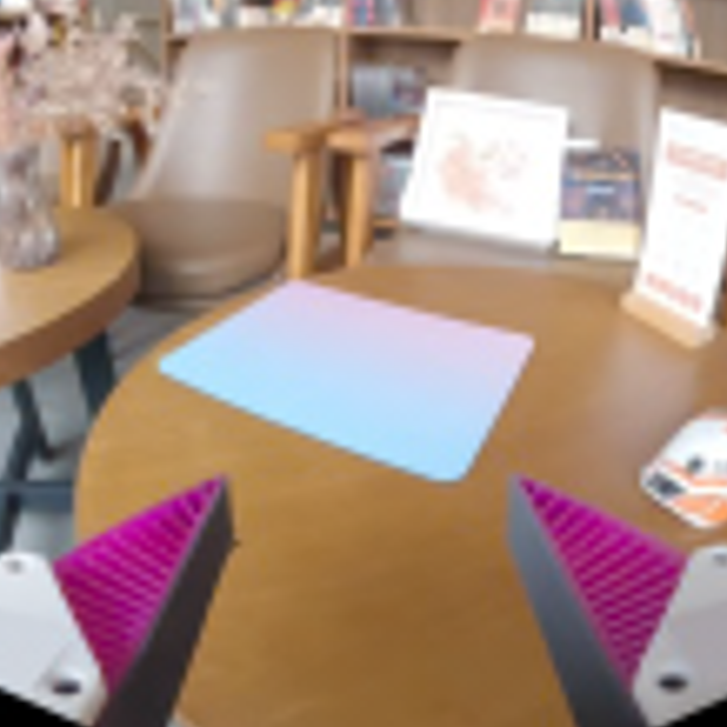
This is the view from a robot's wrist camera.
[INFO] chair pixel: column 356, row 196
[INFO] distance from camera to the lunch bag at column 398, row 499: lunch bag not visible
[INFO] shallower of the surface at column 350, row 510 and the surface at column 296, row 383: the surface at column 350, row 510
